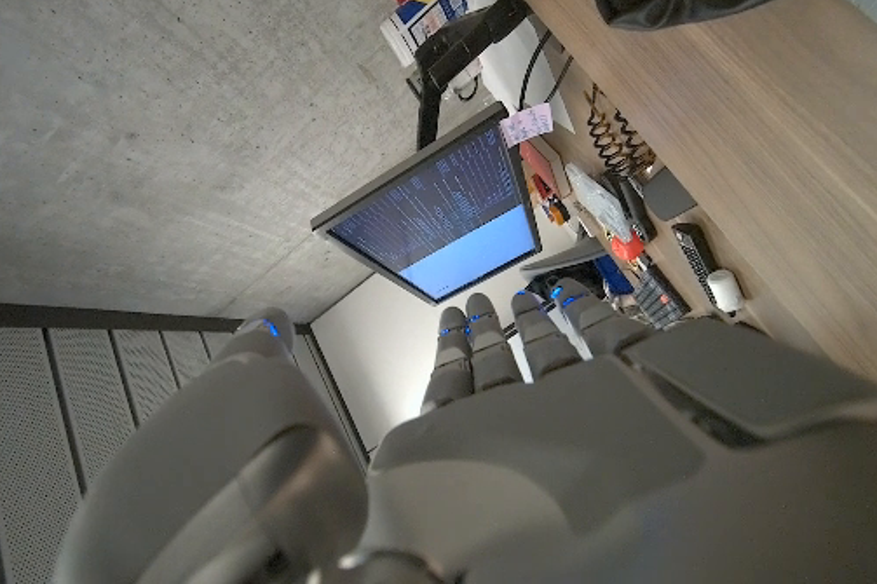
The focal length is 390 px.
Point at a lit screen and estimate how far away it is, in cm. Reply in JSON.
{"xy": [438, 224], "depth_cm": 81.3}
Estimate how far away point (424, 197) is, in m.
0.714
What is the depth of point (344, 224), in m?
0.696
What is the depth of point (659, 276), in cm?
84.5
